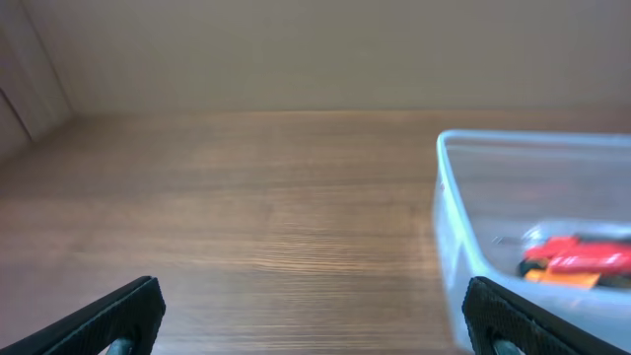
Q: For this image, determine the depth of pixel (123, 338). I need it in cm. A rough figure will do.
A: Around 8cm
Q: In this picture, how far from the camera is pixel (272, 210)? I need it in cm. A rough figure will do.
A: Around 38cm
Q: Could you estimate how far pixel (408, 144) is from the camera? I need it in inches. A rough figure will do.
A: Around 20in
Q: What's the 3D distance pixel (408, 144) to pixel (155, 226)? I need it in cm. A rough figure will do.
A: Around 37cm
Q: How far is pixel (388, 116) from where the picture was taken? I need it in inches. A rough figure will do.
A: Around 23in
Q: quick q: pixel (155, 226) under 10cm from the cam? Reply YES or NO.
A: NO
